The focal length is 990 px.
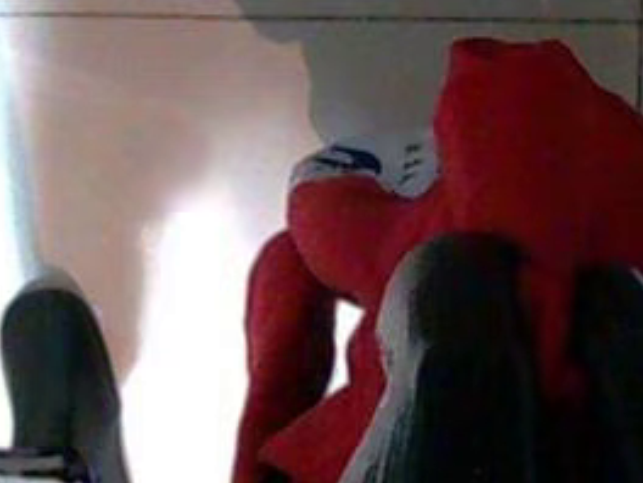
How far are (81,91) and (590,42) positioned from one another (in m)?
0.332

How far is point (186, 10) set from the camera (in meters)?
0.652

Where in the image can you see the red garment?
(602, 189)

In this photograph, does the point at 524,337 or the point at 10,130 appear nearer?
the point at 524,337

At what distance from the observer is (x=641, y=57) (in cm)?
60.4

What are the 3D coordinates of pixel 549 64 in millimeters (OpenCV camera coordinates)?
(31, -24, 131)

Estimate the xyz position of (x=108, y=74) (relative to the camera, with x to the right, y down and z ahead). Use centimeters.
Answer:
(-13.7, -10.9, 66.5)

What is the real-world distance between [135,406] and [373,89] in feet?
0.859

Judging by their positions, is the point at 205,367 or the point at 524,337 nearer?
the point at 524,337

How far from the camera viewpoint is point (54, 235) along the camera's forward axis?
677mm

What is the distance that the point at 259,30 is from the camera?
25.36 inches

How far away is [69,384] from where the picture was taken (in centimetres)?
65.5

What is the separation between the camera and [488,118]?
0.119 metres

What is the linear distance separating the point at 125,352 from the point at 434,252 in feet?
1.982

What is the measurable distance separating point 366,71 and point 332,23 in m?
0.038

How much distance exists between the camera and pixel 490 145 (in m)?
0.112

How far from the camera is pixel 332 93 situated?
638 millimetres
